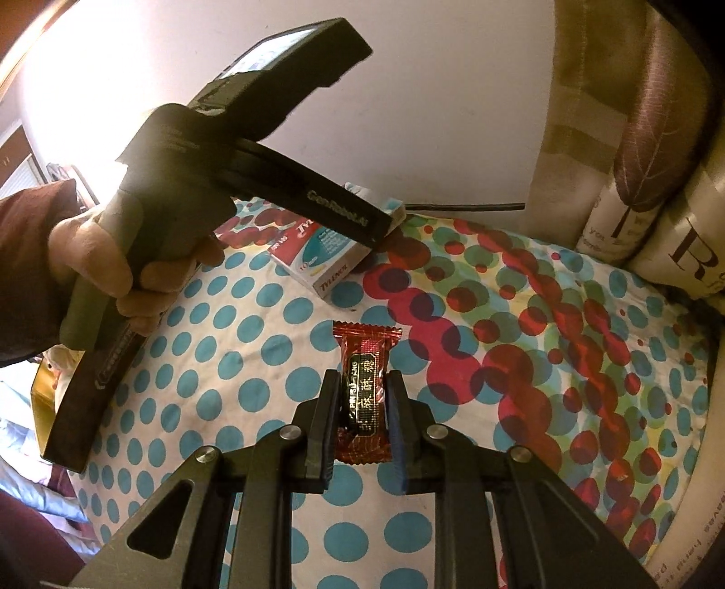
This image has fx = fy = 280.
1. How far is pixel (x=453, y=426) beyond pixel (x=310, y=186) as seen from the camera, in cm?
3.4
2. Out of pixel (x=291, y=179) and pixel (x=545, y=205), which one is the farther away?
pixel (x=545, y=205)
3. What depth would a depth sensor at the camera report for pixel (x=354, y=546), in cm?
10.6
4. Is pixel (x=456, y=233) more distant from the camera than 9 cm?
yes
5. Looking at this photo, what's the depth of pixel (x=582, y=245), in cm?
17.6
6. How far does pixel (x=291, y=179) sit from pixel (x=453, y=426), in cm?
14.3
